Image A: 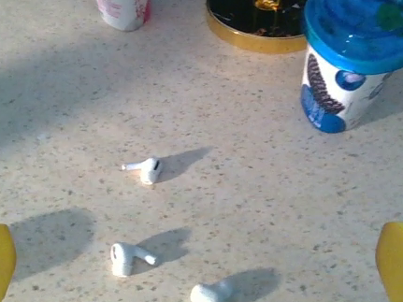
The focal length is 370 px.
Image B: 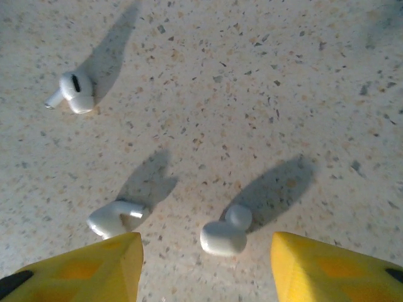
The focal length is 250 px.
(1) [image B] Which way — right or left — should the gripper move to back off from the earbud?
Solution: right
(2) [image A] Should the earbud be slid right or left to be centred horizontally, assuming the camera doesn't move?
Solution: right
